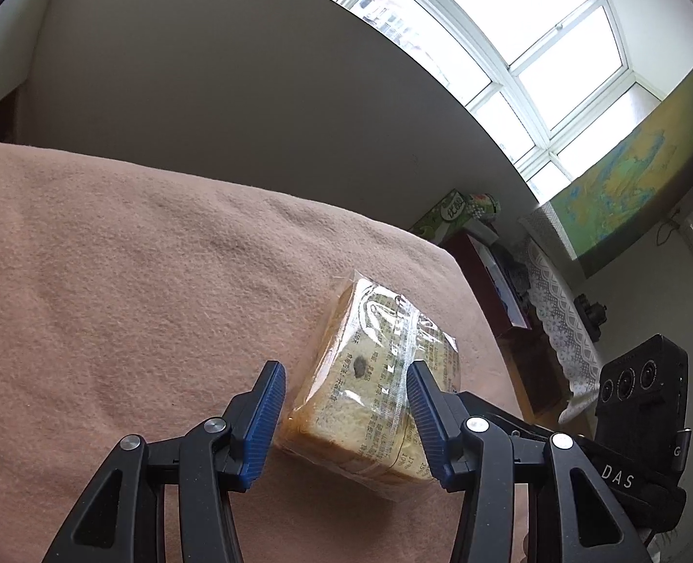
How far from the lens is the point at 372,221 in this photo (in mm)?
304

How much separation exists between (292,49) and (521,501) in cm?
72.4

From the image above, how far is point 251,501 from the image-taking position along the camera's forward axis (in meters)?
0.10

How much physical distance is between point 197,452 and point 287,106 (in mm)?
606

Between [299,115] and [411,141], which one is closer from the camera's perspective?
[299,115]

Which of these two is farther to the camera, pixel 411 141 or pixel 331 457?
pixel 411 141

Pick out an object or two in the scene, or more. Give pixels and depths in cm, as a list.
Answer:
- pink blanket (109, 284): 11.4 cm
- bread packet (376, 386): 13.6 cm

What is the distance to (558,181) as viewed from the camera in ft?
5.57

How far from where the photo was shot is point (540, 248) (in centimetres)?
111.2

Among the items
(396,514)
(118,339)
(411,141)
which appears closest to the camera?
(118,339)

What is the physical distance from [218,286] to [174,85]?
1.659 feet

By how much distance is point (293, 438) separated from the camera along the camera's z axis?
4.30 inches

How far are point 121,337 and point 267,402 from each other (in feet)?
0.26

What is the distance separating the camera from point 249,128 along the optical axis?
1.735 feet

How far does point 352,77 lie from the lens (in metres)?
0.49

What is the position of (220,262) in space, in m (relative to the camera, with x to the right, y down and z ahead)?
(-0.074, -0.012, 0.166)

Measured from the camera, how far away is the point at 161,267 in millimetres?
139

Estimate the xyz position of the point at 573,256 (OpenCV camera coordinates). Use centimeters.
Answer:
(129.6, -15.4, 135.2)
